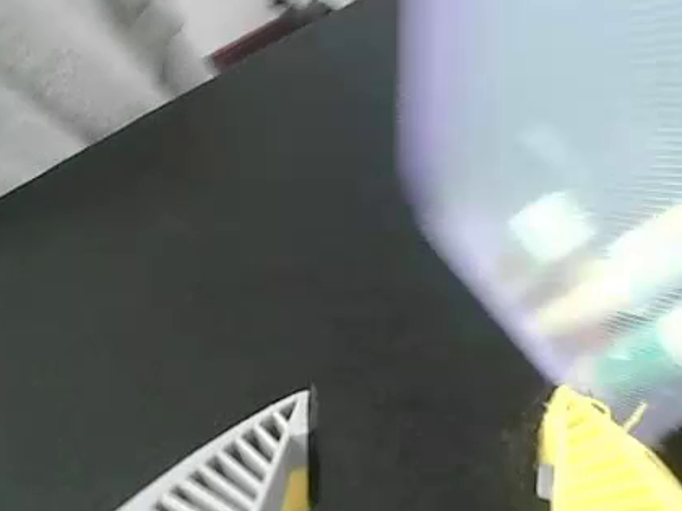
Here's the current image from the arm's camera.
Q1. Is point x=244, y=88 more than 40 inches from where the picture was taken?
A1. No.

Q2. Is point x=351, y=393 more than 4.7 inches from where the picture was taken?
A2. Yes.

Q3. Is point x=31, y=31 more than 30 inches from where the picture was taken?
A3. No.

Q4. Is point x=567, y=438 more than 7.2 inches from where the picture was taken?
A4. No.

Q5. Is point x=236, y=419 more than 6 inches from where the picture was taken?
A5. Yes.

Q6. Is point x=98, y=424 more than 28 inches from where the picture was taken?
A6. No.

